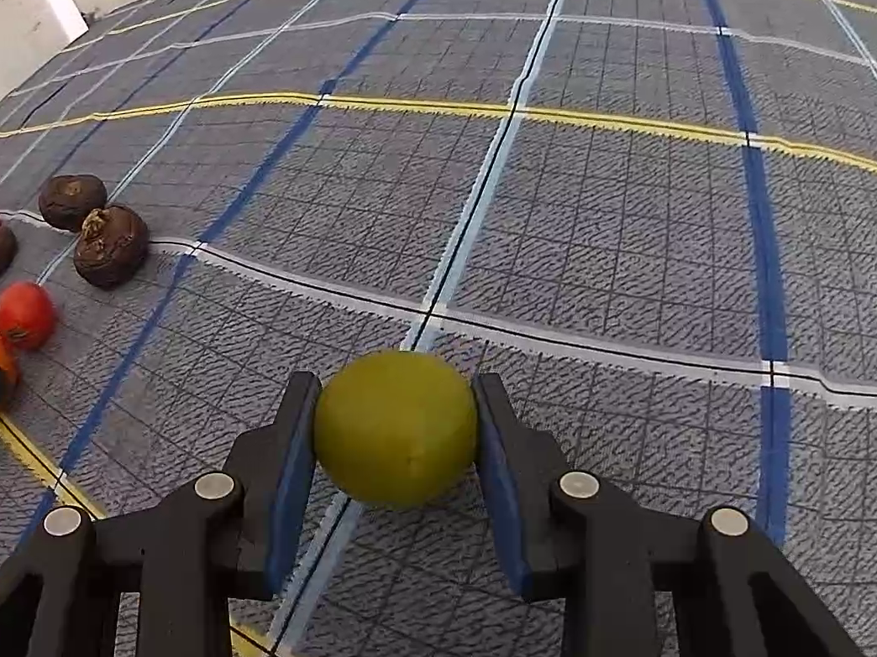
Q1. To bring the camera into contact with one of the yellow-green round fruit @ (395, 418) or the red fruit @ (26, 315), which needs more travel?
1) the red fruit
2) the yellow-green round fruit
A1. 1

Q2. If you had to point to where the red fruit @ (26, 315) isn't, would you point left or right of centre?
1) right
2) left
A2. 1

Q3. Would sliding the yellow-green round fruit @ (395, 418) a little rightward in the image bring it nearer to the red fruit @ (26, 315)?
1) yes
2) no
A3. 2

